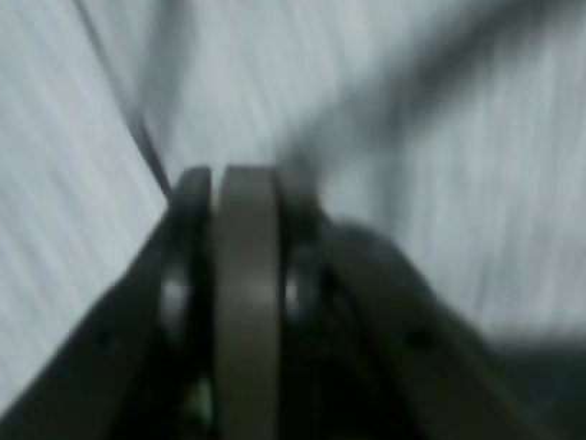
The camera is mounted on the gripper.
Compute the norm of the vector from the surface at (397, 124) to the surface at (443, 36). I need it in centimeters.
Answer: 1.9 centimeters.
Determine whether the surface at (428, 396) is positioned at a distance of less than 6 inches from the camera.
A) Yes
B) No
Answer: A) Yes
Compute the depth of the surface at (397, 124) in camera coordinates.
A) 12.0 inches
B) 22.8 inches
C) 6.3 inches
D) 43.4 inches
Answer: C) 6.3 inches
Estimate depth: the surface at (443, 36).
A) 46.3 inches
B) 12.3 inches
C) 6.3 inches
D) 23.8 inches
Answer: C) 6.3 inches
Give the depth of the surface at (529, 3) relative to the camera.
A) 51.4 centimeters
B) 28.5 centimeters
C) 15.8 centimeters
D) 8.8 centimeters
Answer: C) 15.8 centimeters
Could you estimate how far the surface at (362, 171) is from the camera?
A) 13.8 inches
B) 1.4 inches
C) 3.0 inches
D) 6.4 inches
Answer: D) 6.4 inches
